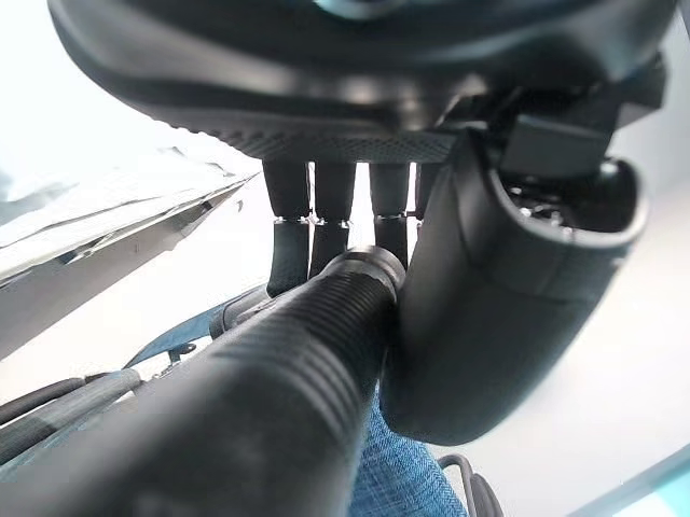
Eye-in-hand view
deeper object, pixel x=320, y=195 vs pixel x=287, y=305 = pixel x=320, y=195
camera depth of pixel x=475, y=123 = 6 cm
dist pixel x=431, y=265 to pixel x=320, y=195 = 8 cm
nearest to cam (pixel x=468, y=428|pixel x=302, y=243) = pixel x=468, y=428
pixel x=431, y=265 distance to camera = 6 cm
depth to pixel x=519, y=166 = 5 cm
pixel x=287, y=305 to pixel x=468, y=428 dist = 5 cm
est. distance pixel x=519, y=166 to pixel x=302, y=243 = 10 cm
